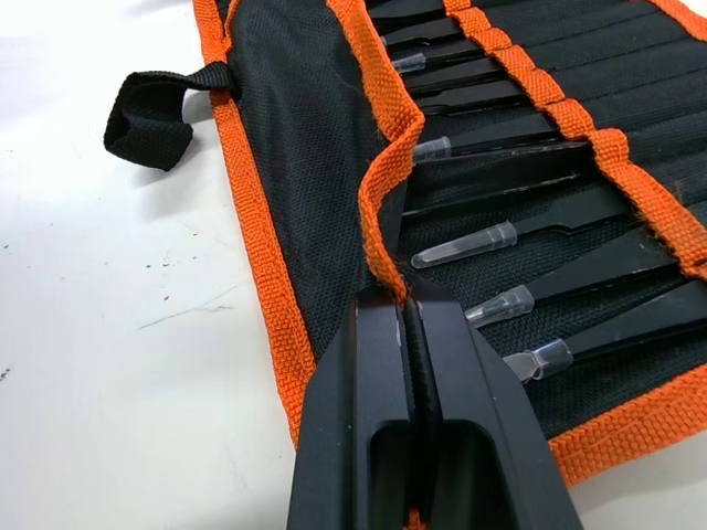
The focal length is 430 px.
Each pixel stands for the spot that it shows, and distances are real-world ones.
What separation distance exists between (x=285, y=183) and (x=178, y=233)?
0.123 ft

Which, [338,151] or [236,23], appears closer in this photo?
[338,151]

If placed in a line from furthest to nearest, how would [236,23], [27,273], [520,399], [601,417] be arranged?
1. [236,23]
2. [27,273]
3. [601,417]
4. [520,399]

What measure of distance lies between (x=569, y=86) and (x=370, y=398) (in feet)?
0.457

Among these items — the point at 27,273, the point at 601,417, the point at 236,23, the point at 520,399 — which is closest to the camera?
the point at 520,399

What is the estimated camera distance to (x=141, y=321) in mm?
121

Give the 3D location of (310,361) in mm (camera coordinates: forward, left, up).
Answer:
(105, 10, -25)

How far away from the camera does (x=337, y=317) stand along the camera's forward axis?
0.108 metres

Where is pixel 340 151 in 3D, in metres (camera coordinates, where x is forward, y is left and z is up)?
(0.135, 0.004, 0.034)

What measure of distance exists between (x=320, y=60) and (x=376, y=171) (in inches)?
2.95

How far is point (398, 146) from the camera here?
11.6 cm

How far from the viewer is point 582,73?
0.501ft

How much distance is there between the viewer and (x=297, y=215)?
0.127m

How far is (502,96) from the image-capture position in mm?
147

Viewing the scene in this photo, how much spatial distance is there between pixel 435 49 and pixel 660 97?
80mm

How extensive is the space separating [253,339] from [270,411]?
0.019 meters

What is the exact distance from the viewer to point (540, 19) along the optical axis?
17.0cm

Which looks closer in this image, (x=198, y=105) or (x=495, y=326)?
(x=495, y=326)

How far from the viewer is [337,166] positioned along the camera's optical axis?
13.2 centimetres

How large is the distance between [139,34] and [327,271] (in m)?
0.160

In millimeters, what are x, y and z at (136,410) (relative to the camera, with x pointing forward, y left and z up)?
(108, 54, -38)

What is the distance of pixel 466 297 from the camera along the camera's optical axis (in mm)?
109
